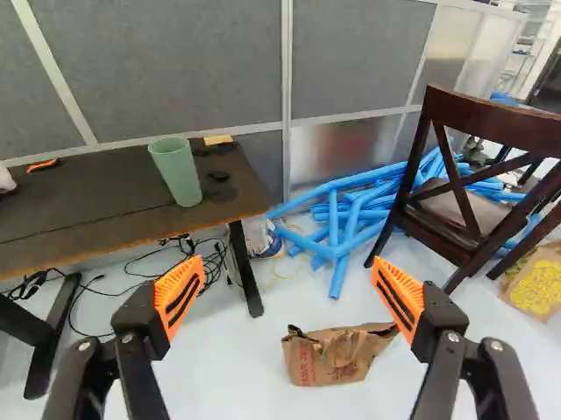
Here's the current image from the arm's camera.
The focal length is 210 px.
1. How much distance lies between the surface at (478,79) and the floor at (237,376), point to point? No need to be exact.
2.4 meters
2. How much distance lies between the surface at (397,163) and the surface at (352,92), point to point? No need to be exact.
0.8 meters
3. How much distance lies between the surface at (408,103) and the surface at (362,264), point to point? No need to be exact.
1.1 meters
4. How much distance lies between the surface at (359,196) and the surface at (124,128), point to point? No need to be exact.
1.3 meters
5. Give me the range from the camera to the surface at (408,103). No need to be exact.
1.3 meters
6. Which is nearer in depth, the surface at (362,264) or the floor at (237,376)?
the floor at (237,376)
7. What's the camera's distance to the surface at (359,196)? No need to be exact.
1.5 meters
